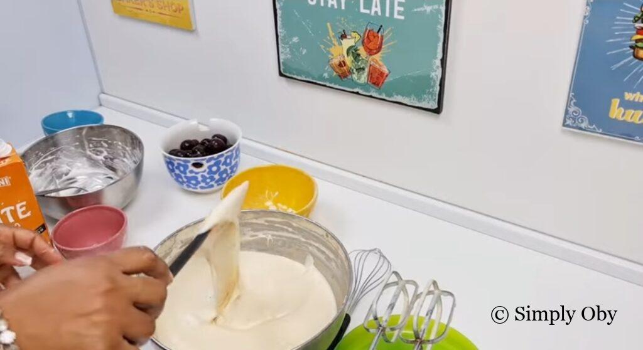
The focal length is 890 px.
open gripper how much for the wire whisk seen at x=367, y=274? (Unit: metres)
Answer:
0.05 m.
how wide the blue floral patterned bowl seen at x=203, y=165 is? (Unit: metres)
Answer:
0.13 m.
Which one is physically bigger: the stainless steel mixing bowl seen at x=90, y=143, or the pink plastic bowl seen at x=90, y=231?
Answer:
The stainless steel mixing bowl.
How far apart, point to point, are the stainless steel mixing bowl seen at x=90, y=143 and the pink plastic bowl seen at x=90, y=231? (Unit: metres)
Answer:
0.22 m.
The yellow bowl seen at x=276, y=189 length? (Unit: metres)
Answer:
0.16 m.
